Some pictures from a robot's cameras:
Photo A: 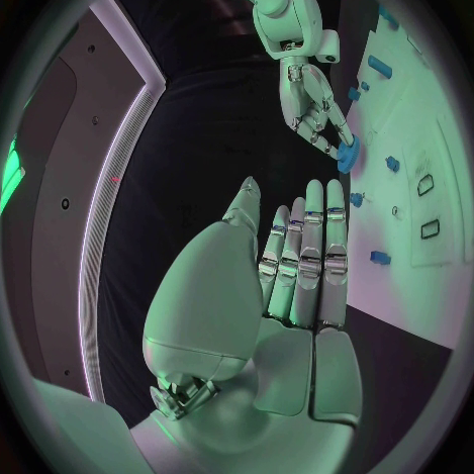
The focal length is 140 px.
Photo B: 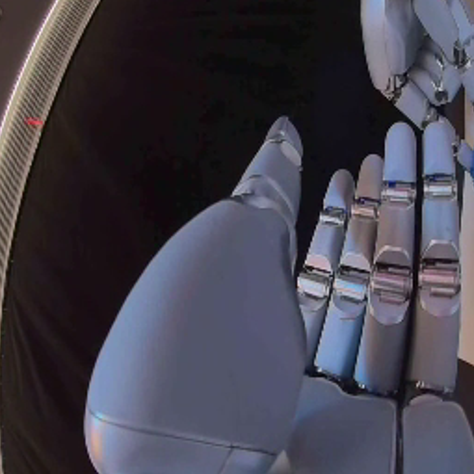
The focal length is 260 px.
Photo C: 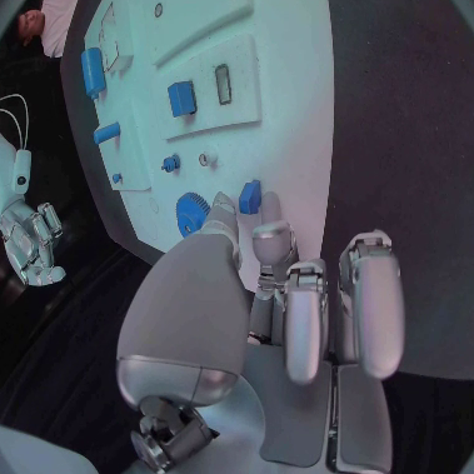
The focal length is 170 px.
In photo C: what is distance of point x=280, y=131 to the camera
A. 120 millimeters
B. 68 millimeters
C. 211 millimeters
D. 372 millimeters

A

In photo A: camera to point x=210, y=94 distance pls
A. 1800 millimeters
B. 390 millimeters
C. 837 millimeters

C

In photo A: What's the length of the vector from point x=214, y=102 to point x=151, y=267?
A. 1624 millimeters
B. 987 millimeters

B

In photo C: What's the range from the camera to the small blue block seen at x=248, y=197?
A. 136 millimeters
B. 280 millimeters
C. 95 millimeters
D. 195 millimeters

A

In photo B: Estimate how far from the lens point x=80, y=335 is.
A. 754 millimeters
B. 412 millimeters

A

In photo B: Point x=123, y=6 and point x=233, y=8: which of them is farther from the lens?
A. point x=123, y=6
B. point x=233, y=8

A

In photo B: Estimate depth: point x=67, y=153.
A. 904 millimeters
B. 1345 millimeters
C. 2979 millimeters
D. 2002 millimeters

A

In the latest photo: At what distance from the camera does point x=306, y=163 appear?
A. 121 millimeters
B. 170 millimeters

A

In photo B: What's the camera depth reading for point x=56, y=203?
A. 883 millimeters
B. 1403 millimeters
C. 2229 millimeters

A

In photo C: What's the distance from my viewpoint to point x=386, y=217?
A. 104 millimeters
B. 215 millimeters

A

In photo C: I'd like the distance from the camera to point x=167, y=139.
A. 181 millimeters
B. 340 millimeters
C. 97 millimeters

A

